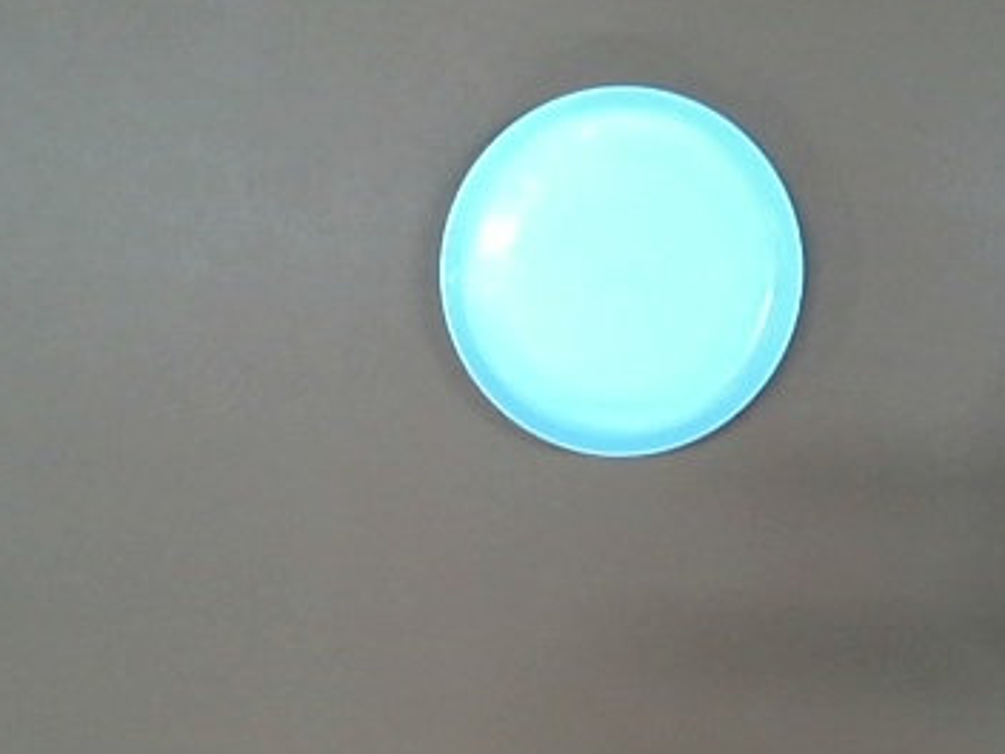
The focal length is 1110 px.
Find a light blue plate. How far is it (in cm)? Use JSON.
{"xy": [623, 252], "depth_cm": 57.8}
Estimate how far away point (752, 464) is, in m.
0.604
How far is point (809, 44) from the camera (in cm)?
56.4
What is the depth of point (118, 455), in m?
0.604
